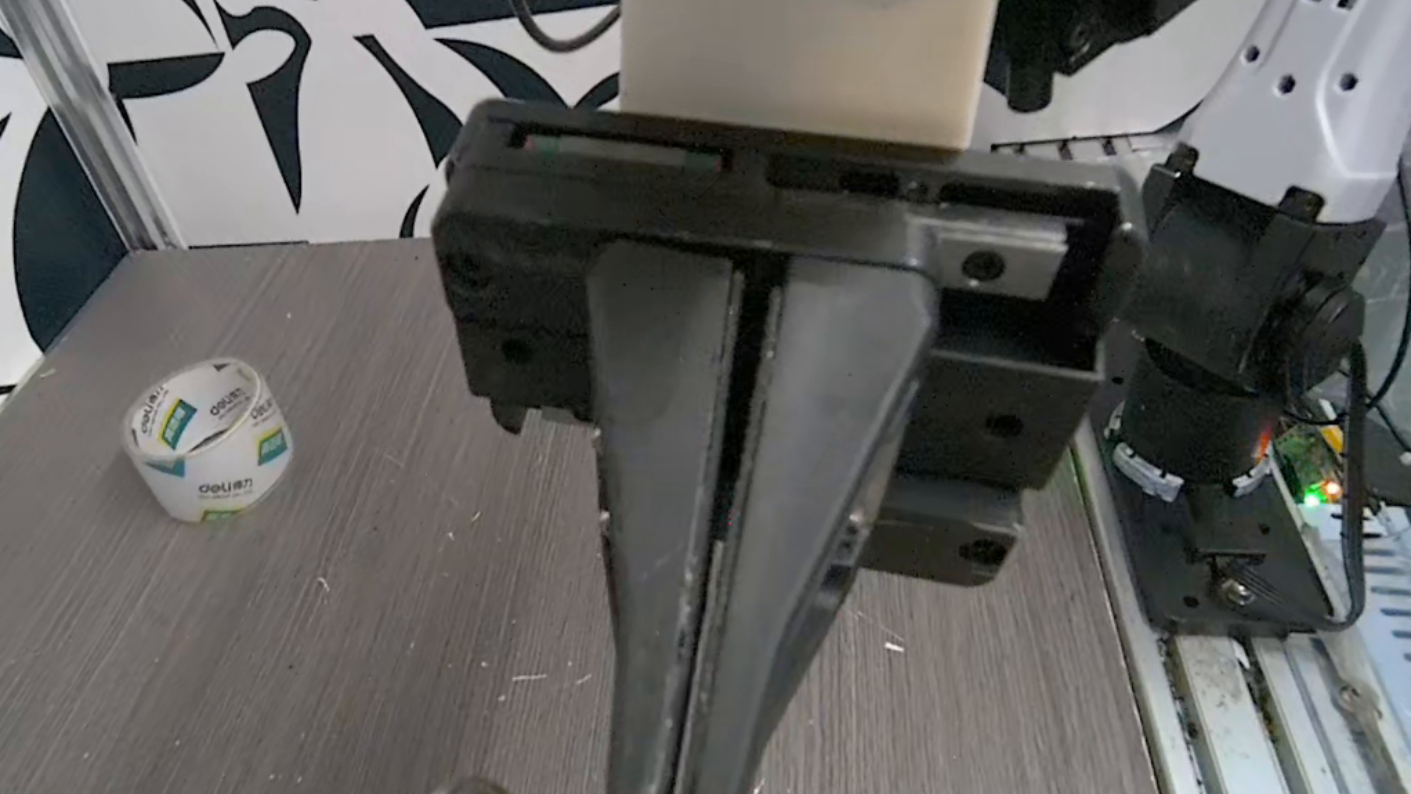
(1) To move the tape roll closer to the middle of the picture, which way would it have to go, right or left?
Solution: right
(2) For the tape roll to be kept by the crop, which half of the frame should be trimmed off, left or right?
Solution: right
